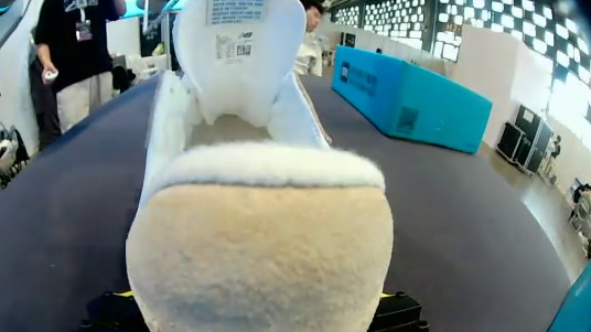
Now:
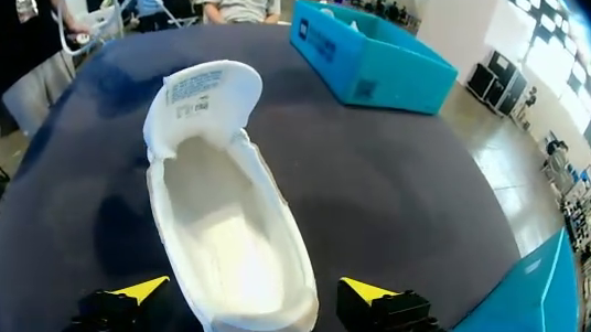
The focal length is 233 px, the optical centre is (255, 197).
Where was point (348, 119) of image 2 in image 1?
[393, 148]
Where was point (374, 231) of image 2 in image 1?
[433, 248]
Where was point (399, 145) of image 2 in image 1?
[446, 173]
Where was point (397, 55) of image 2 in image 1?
[435, 82]
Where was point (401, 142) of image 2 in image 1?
[448, 172]
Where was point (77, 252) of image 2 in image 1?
[71, 226]
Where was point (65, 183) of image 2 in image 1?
[85, 167]
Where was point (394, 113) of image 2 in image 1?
[436, 148]
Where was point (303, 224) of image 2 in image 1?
hidden
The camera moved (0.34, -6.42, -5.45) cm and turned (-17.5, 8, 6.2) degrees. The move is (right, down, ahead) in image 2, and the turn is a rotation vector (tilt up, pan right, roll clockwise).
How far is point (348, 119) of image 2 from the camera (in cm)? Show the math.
In image 1: (393, 148)
Lens distortion: too large to triangulate
Depth ≈ 36.2 cm
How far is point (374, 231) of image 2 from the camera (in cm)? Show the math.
In image 1: (433, 248)
Lens distortion: too large to triangulate
Depth ≈ 24.8 cm
